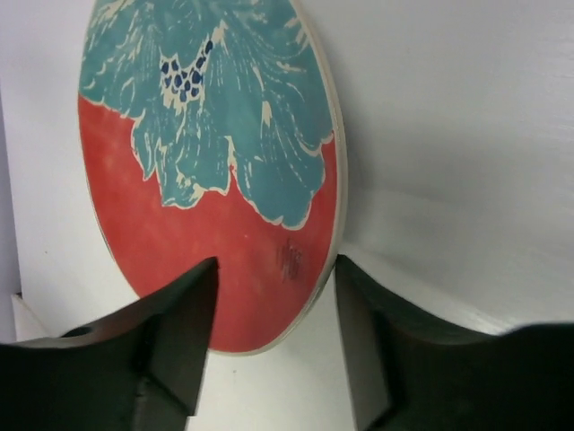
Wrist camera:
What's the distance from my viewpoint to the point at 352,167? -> 155 millimetres
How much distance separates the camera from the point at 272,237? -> 164 millimetres
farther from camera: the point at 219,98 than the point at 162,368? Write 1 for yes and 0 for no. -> 1
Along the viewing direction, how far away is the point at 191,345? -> 108 millimetres
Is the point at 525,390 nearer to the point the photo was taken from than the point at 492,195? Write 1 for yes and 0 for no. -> 1
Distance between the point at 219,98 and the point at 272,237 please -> 73 millimetres
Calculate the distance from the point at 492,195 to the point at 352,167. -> 56 millimetres
